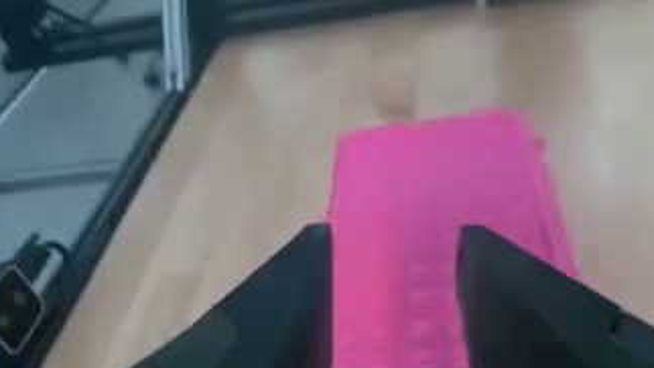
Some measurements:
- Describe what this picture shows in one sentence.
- Two dark gripper fingers reach toward a bright pink, box-like object on a light wooden surface, with a dark frame along the edges.
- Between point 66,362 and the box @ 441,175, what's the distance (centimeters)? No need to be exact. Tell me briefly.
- 26 cm or so.
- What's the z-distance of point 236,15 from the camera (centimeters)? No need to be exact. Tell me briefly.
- Point 236,15 sits about 75 cm away.
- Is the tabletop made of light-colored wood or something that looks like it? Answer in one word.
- Yes
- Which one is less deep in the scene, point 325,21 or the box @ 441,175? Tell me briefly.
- Looks like the box @ 441,175.
